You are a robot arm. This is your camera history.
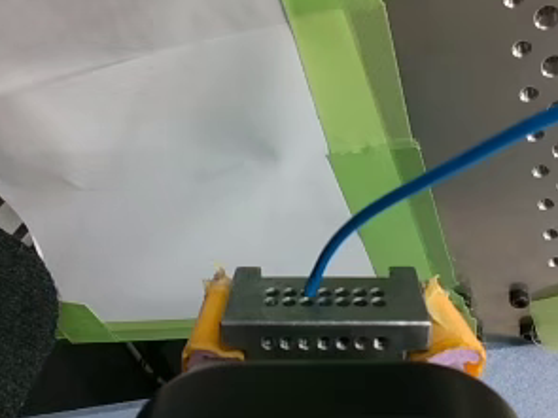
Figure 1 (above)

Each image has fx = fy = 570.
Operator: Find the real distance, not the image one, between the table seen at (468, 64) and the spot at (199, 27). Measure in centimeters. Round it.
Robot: 11
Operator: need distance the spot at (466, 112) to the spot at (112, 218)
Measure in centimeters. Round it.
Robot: 23
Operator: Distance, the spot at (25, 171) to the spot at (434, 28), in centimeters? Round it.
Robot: 27
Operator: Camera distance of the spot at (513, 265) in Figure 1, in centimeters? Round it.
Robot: 29
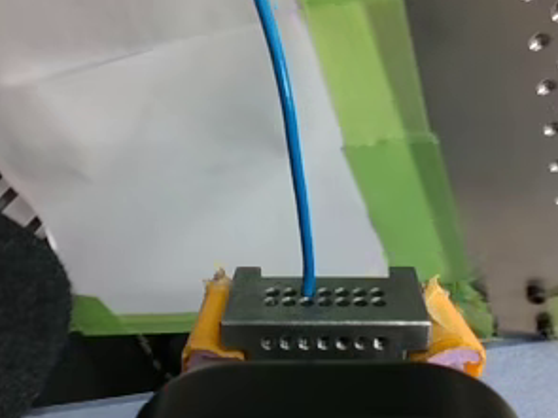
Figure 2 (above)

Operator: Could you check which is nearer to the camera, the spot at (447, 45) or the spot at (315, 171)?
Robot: spot at (447, 45)
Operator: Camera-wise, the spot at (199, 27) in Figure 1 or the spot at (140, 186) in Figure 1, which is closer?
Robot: spot at (199, 27) in Figure 1
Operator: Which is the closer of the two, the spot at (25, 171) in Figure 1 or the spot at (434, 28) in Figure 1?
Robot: spot at (434, 28) in Figure 1
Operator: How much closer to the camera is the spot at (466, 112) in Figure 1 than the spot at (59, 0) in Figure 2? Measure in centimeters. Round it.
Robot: 4
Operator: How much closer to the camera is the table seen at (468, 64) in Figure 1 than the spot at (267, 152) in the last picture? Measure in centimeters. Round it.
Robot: 7
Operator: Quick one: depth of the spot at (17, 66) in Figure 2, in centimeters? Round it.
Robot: 32
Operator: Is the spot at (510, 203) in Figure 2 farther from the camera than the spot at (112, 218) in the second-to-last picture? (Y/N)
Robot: N.
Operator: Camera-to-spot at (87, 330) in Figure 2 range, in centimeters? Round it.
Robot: 49
